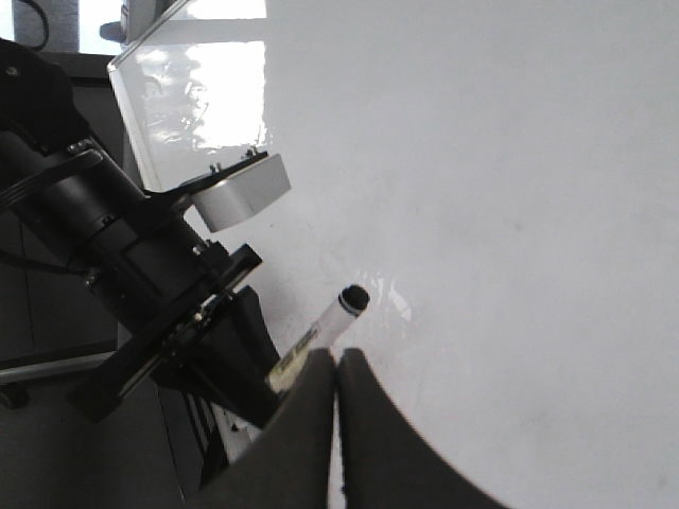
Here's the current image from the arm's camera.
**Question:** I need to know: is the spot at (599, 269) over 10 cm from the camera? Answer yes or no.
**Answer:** Yes.

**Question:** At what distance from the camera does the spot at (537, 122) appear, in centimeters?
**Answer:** That's 37.2 cm.

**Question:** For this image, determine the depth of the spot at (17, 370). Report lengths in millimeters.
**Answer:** That's 1176 mm.

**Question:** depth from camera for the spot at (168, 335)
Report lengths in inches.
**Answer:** It's 10.4 in away.

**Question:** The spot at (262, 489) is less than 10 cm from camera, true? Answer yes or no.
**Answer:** Yes.

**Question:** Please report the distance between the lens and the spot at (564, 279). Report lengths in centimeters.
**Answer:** 31.7 cm or so.

